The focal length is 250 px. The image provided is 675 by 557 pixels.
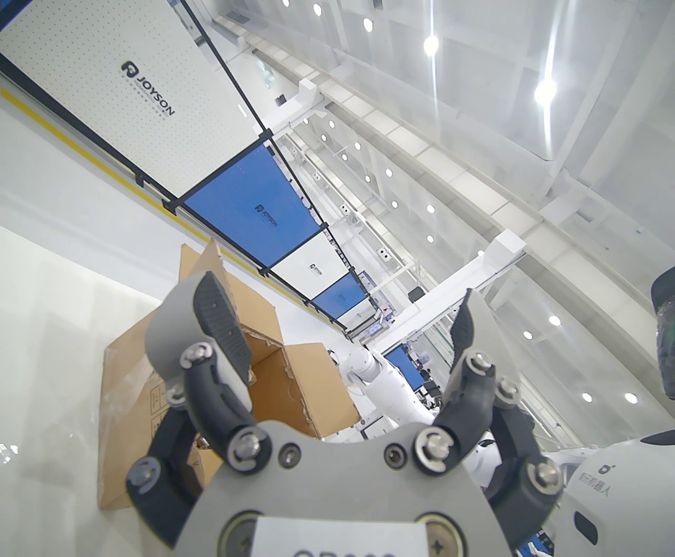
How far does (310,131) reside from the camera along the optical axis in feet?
28.44

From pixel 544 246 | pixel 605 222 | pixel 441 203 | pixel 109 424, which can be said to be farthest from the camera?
pixel 441 203

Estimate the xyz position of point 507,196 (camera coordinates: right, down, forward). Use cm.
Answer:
(355.7, -179.0, 539.5)

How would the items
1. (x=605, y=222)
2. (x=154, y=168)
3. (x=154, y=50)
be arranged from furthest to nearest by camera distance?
1. (x=605, y=222)
2. (x=154, y=168)
3. (x=154, y=50)

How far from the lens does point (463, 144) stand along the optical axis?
559.9 centimetres

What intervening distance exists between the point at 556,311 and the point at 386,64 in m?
7.17

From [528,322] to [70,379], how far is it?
8.52m

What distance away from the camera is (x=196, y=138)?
202.6cm

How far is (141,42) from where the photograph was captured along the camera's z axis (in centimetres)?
141.9

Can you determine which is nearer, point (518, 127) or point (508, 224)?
point (518, 127)

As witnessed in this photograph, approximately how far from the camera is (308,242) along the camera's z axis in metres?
3.66

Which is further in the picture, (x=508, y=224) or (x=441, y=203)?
(x=441, y=203)

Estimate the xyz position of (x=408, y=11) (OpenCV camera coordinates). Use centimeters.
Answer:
(123.1, -517.5, 449.9)

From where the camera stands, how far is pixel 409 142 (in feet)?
21.59

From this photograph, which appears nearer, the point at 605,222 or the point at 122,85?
the point at 122,85

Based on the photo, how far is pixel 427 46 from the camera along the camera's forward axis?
4671 mm

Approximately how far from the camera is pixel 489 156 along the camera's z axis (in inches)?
207.50

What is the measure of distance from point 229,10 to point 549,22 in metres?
9.90

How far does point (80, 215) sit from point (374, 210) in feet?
26.04

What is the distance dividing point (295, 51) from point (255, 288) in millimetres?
8666

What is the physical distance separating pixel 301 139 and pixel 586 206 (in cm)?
810.4

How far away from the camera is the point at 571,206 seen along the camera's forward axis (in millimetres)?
4443

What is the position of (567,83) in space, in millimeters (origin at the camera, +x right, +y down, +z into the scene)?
(3216, -2823, 3262)
